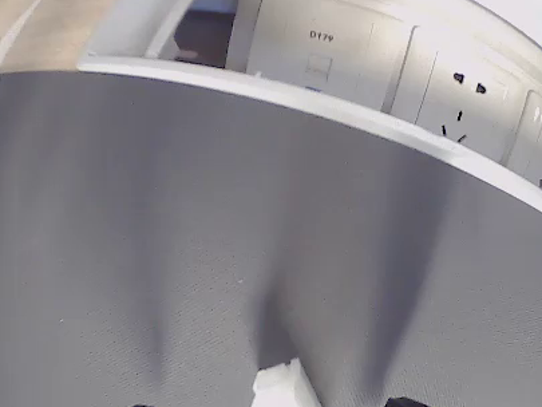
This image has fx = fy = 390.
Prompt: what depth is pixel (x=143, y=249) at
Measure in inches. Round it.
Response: It's 4 inches away.

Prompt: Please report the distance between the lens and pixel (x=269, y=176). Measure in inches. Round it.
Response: 4 inches from the camera.

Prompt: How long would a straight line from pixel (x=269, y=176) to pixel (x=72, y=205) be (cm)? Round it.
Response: Best guess: 6 centimetres.

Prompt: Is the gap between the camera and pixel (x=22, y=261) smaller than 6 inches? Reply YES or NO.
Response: YES.

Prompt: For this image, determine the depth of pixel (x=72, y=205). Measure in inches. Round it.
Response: 4 inches or so.

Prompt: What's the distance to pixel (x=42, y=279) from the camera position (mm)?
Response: Approximately 99 millimetres.

